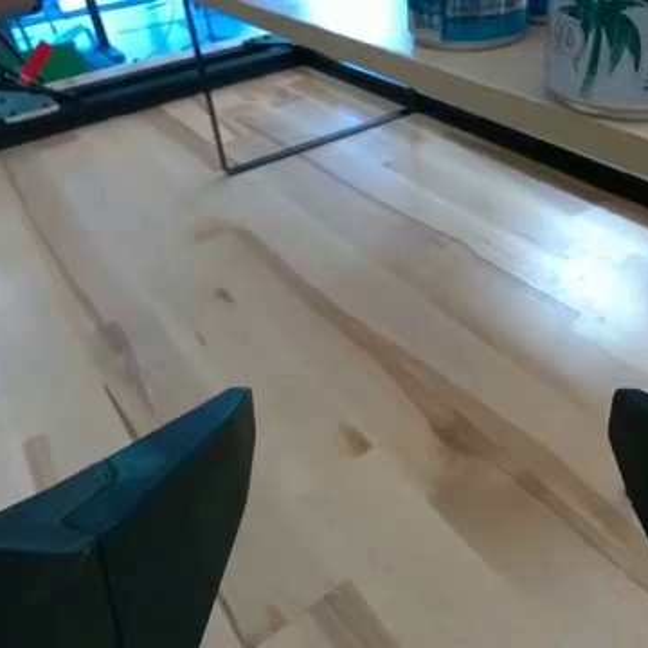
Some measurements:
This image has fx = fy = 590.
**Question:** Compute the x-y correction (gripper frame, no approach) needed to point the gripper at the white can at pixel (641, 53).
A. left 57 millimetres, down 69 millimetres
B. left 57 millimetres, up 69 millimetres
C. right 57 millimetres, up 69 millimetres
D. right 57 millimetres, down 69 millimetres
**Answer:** C

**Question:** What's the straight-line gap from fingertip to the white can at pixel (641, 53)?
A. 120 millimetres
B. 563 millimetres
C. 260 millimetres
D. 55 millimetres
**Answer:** A

